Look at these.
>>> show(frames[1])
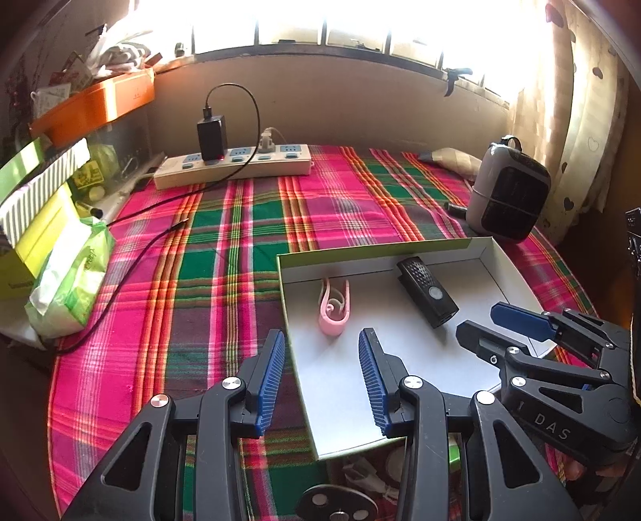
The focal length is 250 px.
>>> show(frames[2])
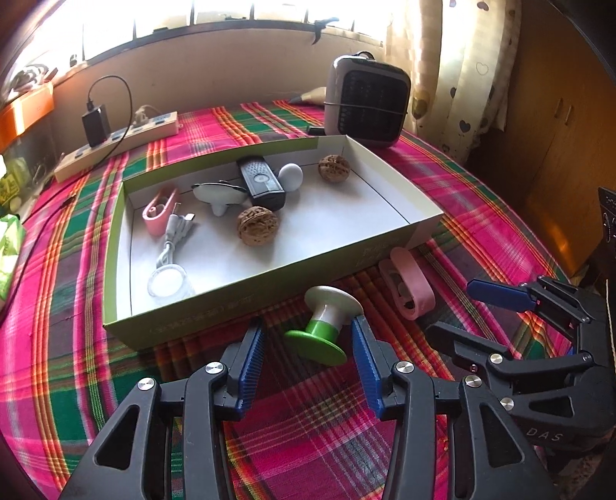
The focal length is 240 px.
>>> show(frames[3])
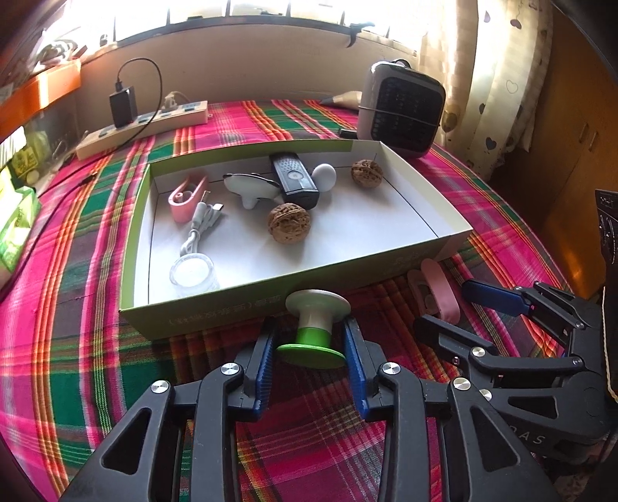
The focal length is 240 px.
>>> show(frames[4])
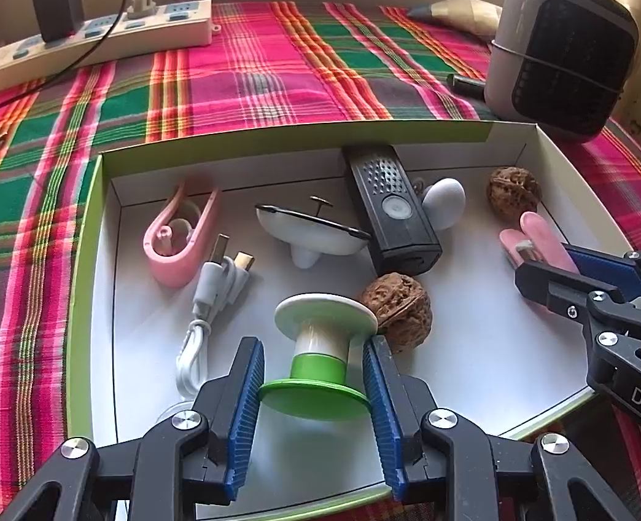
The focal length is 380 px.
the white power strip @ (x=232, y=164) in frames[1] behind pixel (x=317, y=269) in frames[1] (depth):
11 cm
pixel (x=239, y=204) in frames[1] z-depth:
29 cm
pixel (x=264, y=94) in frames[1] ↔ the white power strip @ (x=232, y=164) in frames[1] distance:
23 cm
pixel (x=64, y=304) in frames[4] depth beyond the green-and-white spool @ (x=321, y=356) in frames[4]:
3 cm
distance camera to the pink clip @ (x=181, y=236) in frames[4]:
14 cm
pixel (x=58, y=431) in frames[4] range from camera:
10 cm
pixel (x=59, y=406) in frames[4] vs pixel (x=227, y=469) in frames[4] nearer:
pixel (x=227, y=469) in frames[4]
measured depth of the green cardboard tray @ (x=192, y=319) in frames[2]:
11 cm
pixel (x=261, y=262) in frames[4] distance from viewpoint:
16 cm
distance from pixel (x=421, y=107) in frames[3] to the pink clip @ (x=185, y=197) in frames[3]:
30 cm
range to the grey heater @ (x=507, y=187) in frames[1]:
23 cm
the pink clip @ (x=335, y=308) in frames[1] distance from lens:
19 cm
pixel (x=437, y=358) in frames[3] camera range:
13 cm
